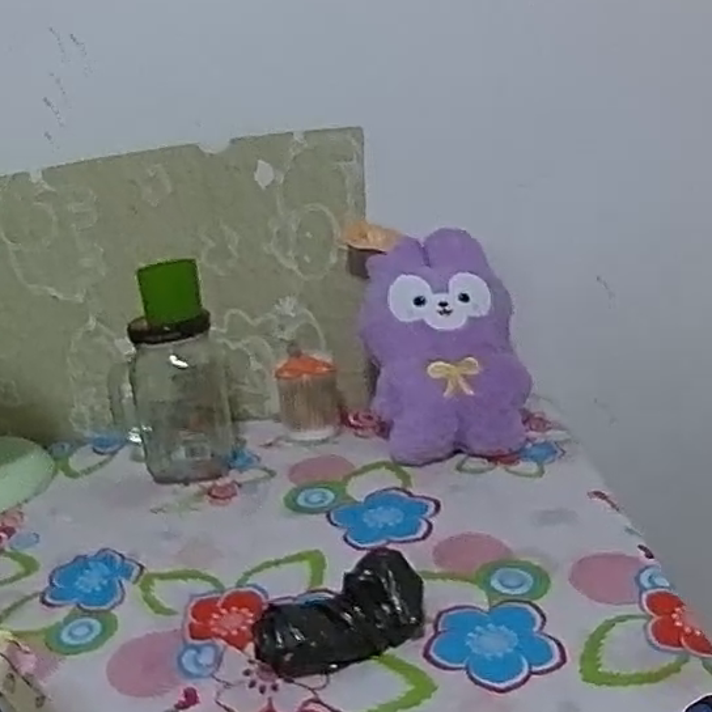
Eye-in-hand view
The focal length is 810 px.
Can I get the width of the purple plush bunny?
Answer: Roughly 11.9 cm.
